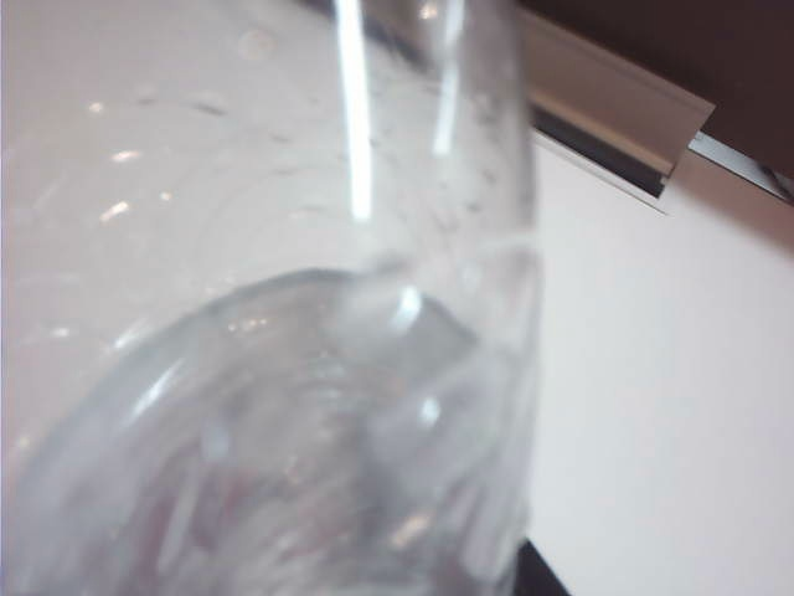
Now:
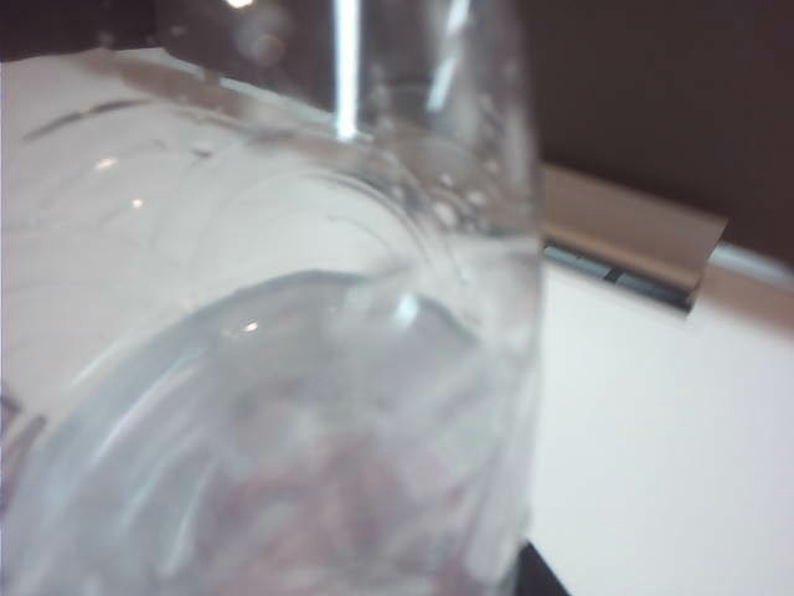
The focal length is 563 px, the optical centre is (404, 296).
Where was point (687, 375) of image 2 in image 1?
[649, 253]
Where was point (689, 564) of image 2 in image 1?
[627, 426]
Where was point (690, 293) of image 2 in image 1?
[663, 177]
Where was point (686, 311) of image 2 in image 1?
[656, 193]
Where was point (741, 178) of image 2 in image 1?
[739, 58]
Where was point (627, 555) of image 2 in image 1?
[566, 412]
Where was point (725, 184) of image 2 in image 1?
[721, 63]
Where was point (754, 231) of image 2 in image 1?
[739, 121]
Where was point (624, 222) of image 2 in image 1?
[608, 94]
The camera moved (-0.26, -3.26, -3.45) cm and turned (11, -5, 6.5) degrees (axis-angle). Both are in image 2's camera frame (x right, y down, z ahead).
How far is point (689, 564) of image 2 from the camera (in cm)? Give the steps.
In image 1: (627, 426)
Lens distortion: small
Without the rotation = (627, 426) rotated by (-11, 5, -6.5) degrees = (724, 522)
Shift in y = 522 - 564 = -42 px
Pixels from centre = 522 - 296 = 226 px
Depth = (focal length * move down - pixels from centre * move ahead) / shift = (563 * (-3.26) - 226 * (-3.45)) / (-42) = (-1835.38 - (-779.7)) / (-42) = -1055.68 / (-42) = 25.1 cm
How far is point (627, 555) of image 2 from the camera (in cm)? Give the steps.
In image 1: (566, 412)
Lens distortion: small
Without the rotation = (566, 412) rotated by (-11, 5, -6.5) degrees = (652, 512)
Shift in y = 512 - 555 = -43 px
Pixels from centre = 512 - 296 = 216 px
Depth = (focal length * move down - pixels from centre * move ahead) / shift = (563 * (-3.26) - 216 * (-3.45)) / (-43) = (-1835.38 - (-745.2)) / (-43) = -1090.18 / (-43) = 25.4 cm
